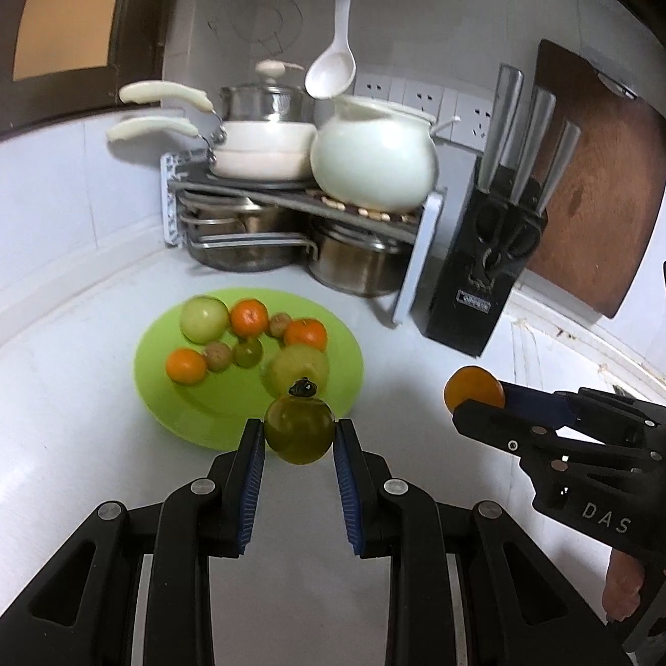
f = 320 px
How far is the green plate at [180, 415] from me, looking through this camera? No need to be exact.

0.24 metres

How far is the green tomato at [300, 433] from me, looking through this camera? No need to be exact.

0.11 metres

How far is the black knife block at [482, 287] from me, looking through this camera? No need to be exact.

0.32 metres

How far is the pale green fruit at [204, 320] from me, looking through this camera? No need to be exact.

0.30 metres

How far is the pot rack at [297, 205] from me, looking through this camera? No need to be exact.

0.34 metres

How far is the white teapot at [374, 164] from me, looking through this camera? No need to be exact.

0.28 metres

